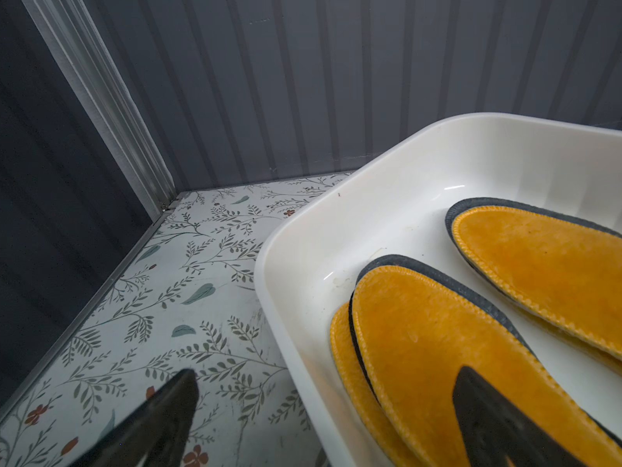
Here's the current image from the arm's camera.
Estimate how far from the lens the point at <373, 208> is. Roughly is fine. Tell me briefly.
23 centimeters.
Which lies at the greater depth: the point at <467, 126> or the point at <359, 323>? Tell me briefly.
Farther: the point at <467, 126>
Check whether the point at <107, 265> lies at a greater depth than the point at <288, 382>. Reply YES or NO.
YES
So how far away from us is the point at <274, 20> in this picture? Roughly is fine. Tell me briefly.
Approximately 34 centimeters.
